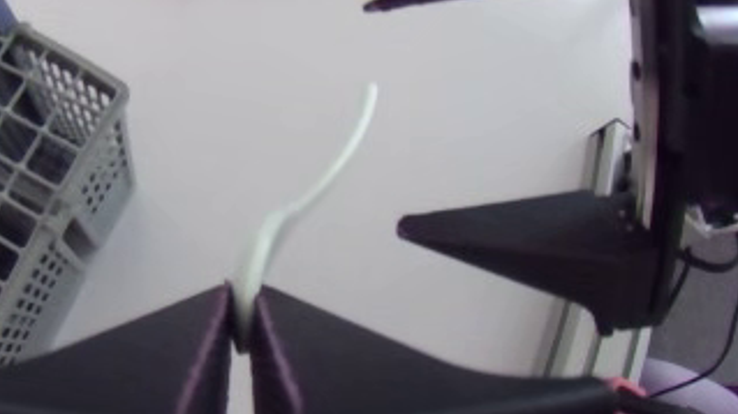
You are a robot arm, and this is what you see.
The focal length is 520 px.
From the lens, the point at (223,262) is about 30cm away.
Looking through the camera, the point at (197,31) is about 34cm away.
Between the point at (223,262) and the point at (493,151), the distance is 22cm.
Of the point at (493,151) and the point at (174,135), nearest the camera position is the point at (174,135).
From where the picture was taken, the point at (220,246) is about 30cm away.
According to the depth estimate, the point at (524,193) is 39cm from the camera.
